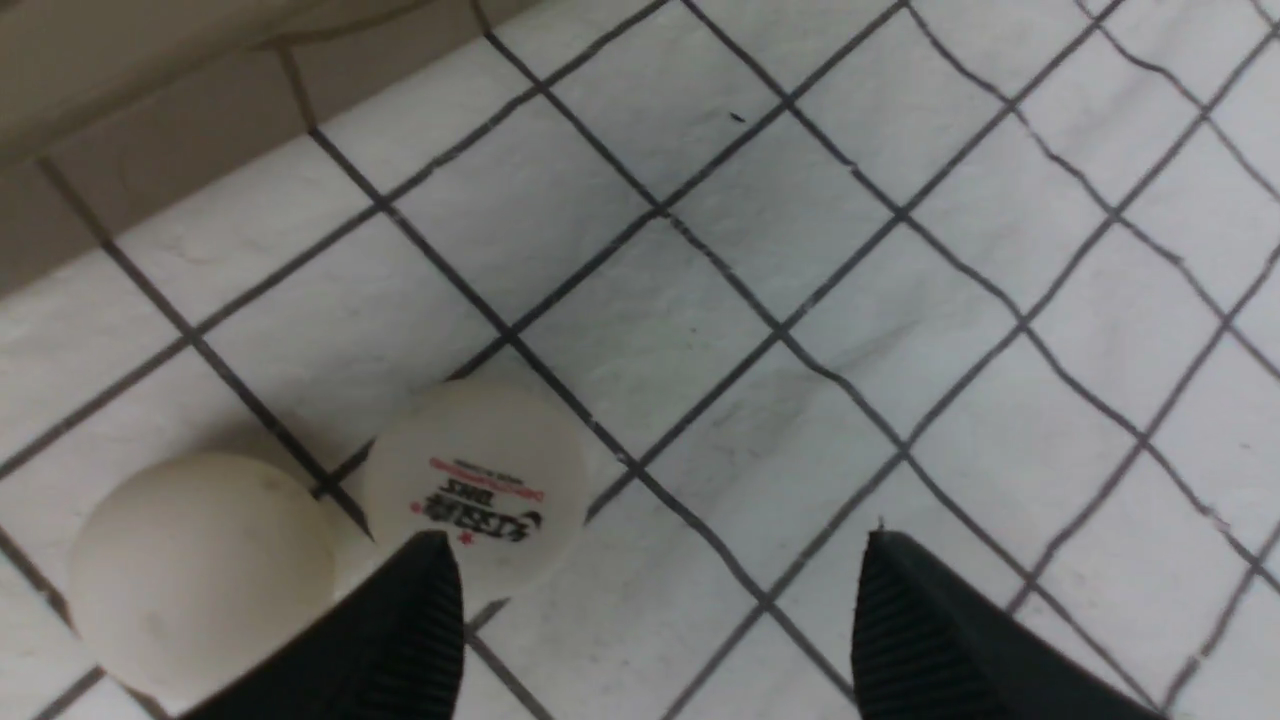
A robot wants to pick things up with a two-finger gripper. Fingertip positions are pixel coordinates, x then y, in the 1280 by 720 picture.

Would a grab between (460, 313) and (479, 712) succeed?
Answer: Yes

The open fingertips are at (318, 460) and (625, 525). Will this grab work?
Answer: Yes

